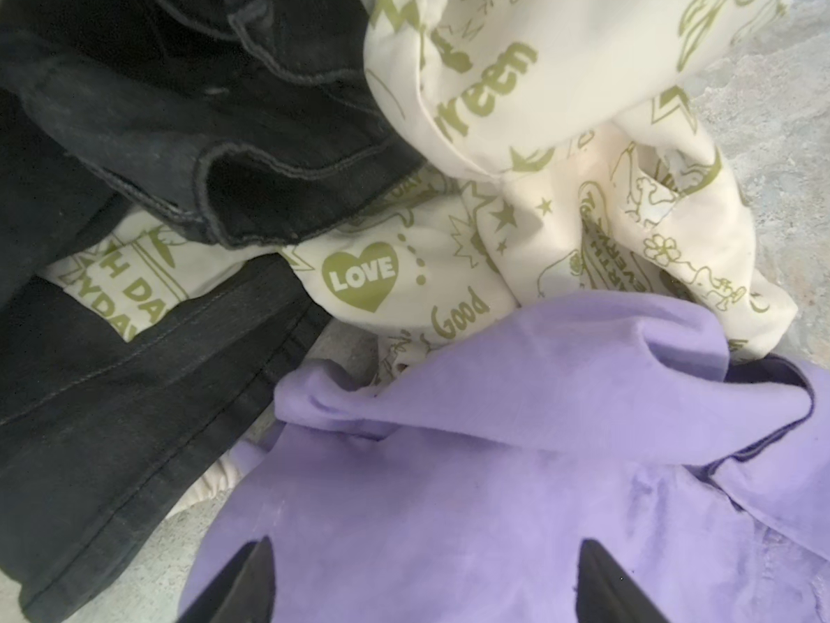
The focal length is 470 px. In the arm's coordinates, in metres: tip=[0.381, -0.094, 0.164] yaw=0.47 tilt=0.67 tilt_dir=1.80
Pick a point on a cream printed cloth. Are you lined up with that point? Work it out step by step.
Cream printed cloth: at (559, 83)
Where the gripper would land if it went straight down: (388, 508)
Error right in the picture ≈ 0.035 m
Error up in the picture ≈ 0.102 m
Picture right, in the arm's axes = (cos(yaw), sin(yaw)) = (cos(0.47), sin(0.47)) = (0.892, 0.453)
Picture up, in the arm's axes = (-sin(yaw), cos(yaw)) = (-0.453, 0.892)
Move = error right × picture right + error up × picture up = 0.035 × (0.892, 0.453) + 0.102 × (-0.453, 0.892) = (-0.015, 0.107) m
Goal = tip + move = (0.381, -0.094) + (-0.015, 0.107) = (0.366, 0.013) m
Distance to move = √((-0.015)² + 0.107²) = 0.108 m
Lined up (within 0.02 m)? 0.108 ≥ 0.02, so no
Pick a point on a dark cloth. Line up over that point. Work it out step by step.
Dark cloth: at (16, 376)
Where the gripper would land if it went straight down: (388, 508)
Error right in the picture ≈ -0.130 m
Error up in the picture ≈ 0.038 m
Picture right, in the arm's axes = (cos(yaw), sin(yaw)) = (cos(0.47), sin(0.47)) = (0.892, 0.453)
Picture up, in the arm's axes = (-sin(yaw), cos(yaw)) = (-0.453, 0.892)
Move = error right × picture right + error up × picture up = -0.130 × (0.892, 0.453) + 0.038 × (-0.453, 0.892) = (-0.133, -0.025) m
Goal = tip + move = (0.381, -0.094) + (-0.133, -0.025) = (0.248, -0.119) m
Distance to move = √((-0.133)² + (-0.025)²) = 0.135 m
Lined up before moving (within 0.02 m)? 0.135 ≥ 0.02, so no
